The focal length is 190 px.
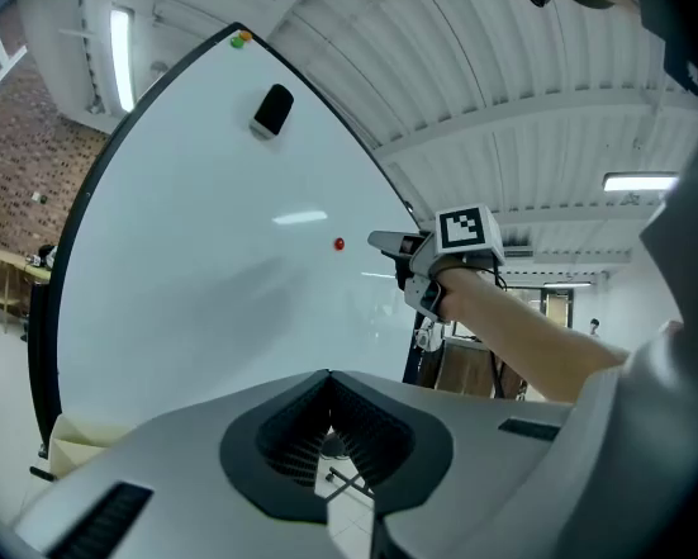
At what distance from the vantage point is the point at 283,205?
0.328 m

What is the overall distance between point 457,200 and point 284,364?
2.982 m

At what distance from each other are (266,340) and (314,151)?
1.354ft

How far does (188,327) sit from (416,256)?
1.085ft

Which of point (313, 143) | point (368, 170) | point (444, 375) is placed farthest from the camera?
point (444, 375)

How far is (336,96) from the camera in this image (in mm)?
1305

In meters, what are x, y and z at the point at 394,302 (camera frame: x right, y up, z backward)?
(0.182, -0.091, -0.757)

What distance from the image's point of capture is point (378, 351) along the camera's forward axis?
0.672 meters

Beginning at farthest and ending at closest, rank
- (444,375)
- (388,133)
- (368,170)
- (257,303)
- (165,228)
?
(444,375), (388,133), (368,170), (257,303), (165,228)

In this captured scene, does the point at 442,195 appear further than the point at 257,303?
Yes

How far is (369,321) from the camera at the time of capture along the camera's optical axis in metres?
0.602

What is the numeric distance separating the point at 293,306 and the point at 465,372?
269.6 centimetres

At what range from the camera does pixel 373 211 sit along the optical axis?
58.9 centimetres

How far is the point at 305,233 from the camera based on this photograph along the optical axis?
0.376 m

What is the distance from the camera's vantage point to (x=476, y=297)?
217mm

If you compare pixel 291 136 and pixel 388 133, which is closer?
pixel 291 136

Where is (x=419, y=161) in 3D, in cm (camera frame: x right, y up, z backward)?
(82.0, 132.0, -190.2)

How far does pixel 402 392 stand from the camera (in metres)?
0.078

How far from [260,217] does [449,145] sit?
2125 millimetres

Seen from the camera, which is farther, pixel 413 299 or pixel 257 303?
pixel 257 303

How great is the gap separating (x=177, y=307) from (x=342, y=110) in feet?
6.804

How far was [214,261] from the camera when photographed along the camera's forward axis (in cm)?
23.8

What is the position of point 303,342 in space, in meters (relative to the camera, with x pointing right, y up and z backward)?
(-0.094, -0.134, -0.384)
